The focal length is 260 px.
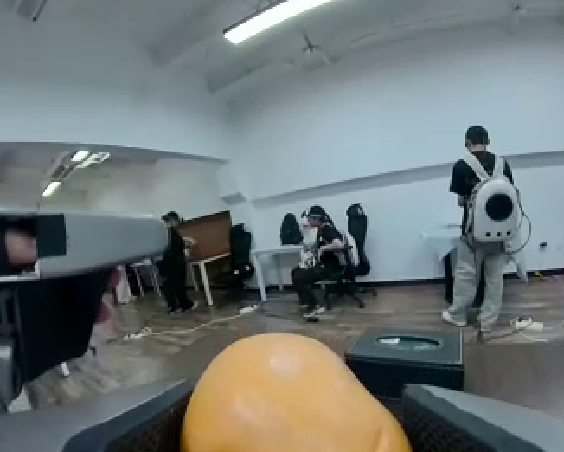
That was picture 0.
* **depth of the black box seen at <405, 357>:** 0.38 m
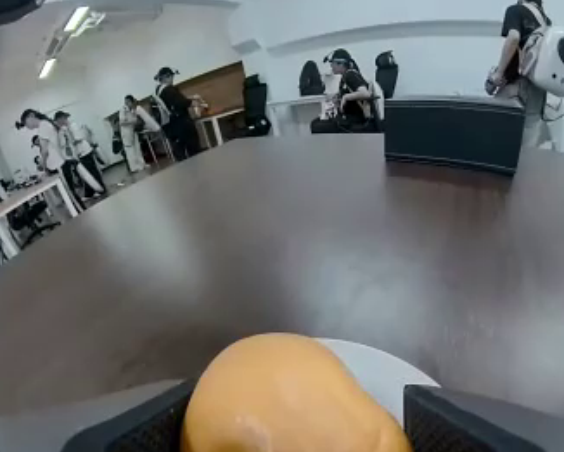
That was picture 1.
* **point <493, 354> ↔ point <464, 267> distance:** 0.08 m
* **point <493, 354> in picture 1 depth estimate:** 0.12 m
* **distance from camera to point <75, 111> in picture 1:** 6.30 m
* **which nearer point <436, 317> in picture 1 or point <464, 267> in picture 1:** Point <436, 317> in picture 1
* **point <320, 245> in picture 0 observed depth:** 3.11 m
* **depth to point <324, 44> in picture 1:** 3.24 m
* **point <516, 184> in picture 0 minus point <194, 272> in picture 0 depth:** -2.51 m
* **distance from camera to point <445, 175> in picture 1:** 0.34 m
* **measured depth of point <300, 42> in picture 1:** 3.38 m
